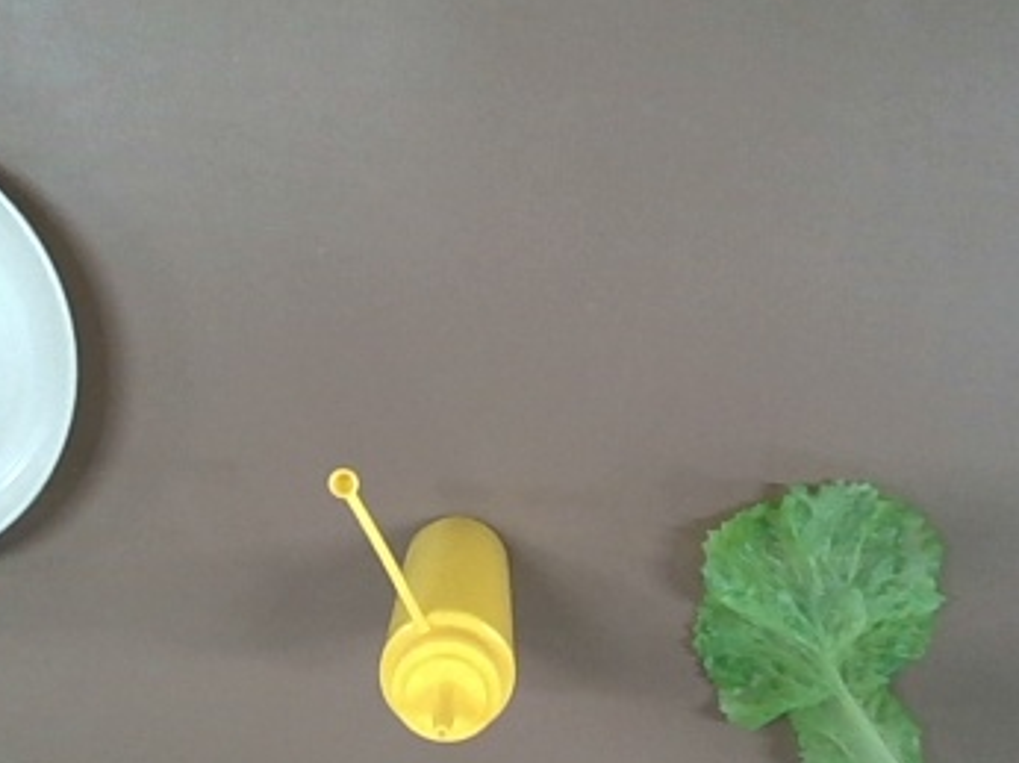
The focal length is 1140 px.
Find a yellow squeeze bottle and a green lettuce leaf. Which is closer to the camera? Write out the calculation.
Yellow squeeze bottle: pixel (449, 664), depth ≈ 38.7 cm
Green lettuce leaf: pixel (820, 605), depth ≈ 51.3 cm
Comparison: 38.7 < 51.3
Answer: yellow squeeze bottle
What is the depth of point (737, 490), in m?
0.522
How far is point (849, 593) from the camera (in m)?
0.512
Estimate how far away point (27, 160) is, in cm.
49.9
